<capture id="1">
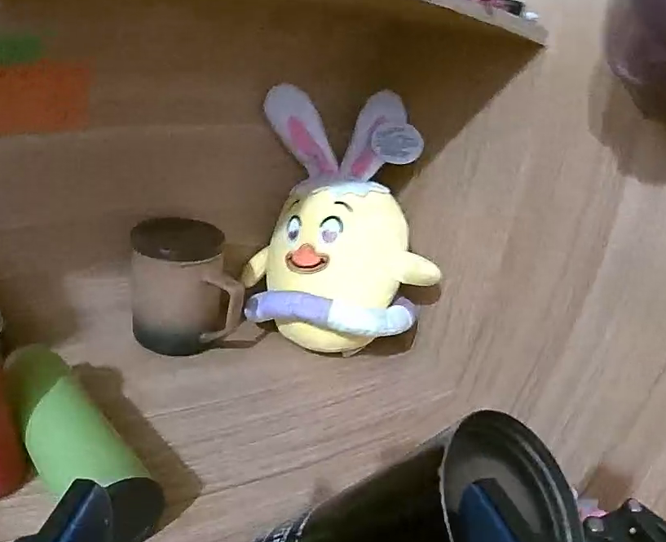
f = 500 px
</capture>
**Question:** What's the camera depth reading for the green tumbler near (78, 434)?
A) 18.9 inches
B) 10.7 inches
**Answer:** B) 10.7 inches

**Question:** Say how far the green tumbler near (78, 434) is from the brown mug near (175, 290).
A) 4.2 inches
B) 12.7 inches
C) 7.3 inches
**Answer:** C) 7.3 inches

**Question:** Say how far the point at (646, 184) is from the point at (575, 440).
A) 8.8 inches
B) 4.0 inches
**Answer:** A) 8.8 inches

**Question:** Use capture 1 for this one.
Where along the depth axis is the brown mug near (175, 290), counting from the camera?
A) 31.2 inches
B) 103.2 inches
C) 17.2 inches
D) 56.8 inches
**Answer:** C) 17.2 inches

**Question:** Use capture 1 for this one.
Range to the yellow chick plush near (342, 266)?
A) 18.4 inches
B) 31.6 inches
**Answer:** A) 18.4 inches

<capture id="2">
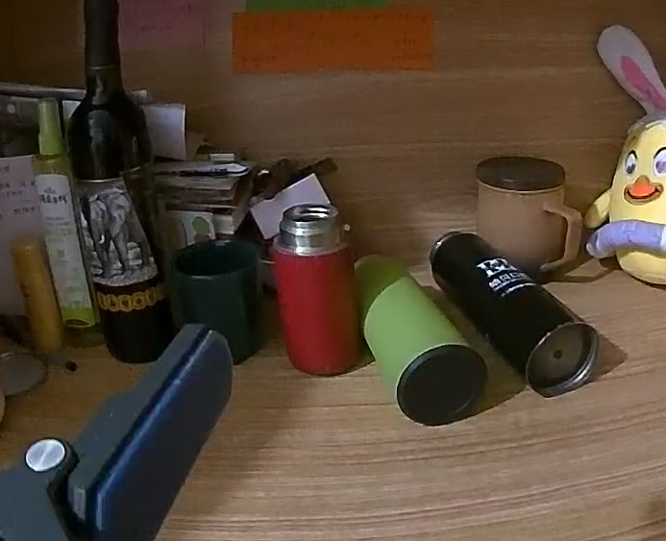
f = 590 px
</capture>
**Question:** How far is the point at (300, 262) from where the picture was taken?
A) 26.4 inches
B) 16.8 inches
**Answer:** B) 16.8 inches

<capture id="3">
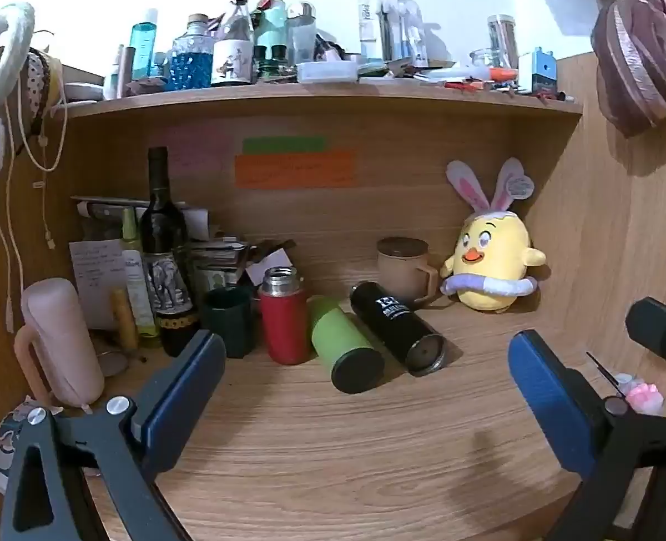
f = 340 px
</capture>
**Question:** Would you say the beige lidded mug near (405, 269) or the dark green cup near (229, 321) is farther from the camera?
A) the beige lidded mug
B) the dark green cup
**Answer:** A) the beige lidded mug

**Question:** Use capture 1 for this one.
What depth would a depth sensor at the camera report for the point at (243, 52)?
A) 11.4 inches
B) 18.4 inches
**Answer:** B) 18.4 inches

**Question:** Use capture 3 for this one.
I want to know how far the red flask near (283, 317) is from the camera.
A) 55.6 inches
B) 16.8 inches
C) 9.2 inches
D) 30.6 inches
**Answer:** B) 16.8 inches

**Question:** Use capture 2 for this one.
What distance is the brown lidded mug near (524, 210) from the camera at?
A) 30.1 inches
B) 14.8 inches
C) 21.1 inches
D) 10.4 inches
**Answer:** C) 21.1 inches

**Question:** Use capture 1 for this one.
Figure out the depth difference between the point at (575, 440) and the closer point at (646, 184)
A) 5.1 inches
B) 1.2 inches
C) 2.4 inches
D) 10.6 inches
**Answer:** C) 2.4 inches

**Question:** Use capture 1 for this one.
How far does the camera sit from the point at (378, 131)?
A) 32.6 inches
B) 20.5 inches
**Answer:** B) 20.5 inches

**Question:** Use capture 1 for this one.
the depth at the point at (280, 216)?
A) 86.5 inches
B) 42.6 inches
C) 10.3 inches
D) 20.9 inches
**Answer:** D) 20.9 inches

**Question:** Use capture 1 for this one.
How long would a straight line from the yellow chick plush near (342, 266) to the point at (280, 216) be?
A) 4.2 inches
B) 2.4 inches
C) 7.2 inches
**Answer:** A) 4.2 inches

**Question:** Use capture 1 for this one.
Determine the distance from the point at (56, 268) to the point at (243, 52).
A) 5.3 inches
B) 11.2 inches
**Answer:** B) 11.2 inches

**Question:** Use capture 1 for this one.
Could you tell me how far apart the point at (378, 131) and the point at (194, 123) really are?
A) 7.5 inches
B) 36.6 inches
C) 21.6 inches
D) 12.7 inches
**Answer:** A) 7.5 inches

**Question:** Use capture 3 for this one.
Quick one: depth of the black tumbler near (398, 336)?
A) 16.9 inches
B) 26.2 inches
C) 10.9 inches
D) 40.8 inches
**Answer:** A) 16.9 inches

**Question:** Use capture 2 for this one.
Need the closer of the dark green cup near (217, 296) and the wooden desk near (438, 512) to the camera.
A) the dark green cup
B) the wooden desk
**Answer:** B) the wooden desk

